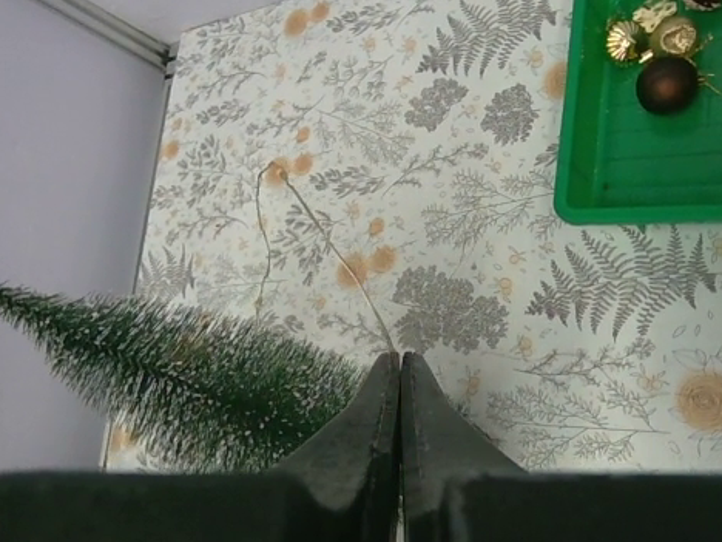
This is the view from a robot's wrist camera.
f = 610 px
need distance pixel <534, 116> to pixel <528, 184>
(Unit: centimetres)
About 7 centimetres
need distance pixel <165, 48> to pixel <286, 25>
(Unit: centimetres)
About 28 centimetres
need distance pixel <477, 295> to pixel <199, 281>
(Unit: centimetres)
About 40 centimetres
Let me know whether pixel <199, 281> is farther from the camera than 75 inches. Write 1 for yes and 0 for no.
0
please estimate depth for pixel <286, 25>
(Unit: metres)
About 0.81 metres
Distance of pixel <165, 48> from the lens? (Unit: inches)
About 39 inches
